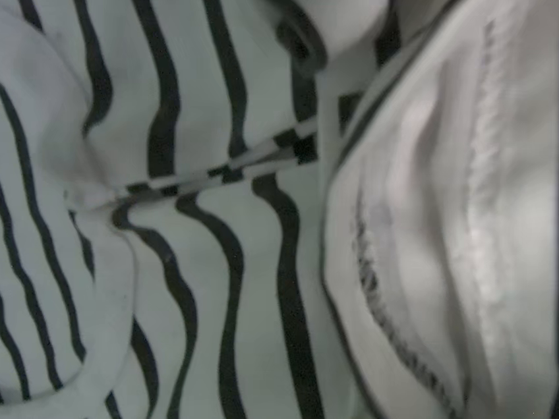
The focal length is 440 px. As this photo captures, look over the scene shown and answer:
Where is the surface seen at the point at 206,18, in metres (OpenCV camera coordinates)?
(-0.015, -0.041, 0.106)

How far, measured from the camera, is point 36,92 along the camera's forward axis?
0.138m

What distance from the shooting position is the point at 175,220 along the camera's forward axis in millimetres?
124

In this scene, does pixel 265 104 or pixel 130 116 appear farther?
pixel 130 116

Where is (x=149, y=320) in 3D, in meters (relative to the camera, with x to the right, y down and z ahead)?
(-0.034, 0.029, 0.141)

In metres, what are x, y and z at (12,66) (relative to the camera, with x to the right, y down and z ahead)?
(-0.069, -0.037, 0.141)

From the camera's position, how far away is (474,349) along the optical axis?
0.074 metres

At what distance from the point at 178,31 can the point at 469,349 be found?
9.2 cm

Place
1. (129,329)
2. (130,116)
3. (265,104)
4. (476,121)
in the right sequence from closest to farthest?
(476,121) → (265,104) → (130,116) → (129,329)

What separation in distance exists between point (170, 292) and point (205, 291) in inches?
0.50

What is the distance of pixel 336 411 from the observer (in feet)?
0.365

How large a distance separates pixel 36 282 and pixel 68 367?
0.028 metres

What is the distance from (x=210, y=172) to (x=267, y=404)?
0.058m

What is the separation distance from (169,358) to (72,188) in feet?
0.167

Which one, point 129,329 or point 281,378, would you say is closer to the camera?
point 281,378

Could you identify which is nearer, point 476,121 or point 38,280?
point 476,121

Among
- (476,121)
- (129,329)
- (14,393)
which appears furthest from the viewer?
(14,393)

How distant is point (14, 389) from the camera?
0.615 feet

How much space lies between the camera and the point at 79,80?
0.431ft

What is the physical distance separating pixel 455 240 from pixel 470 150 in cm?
1.4

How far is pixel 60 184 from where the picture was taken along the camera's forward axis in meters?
0.141

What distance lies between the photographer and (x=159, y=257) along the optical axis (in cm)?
13.1

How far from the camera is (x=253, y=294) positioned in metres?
0.117
